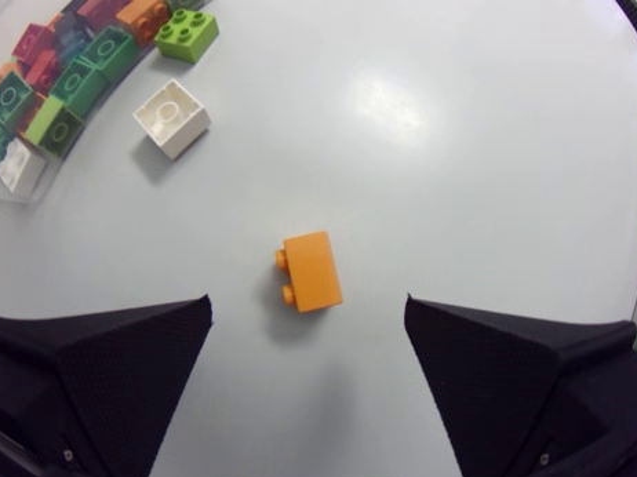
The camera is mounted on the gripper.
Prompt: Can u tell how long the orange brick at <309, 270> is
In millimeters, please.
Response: Around 32 mm.

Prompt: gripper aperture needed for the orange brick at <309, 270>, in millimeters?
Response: Around 20 mm.

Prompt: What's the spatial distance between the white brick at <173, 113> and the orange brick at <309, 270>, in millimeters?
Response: Around 111 mm.

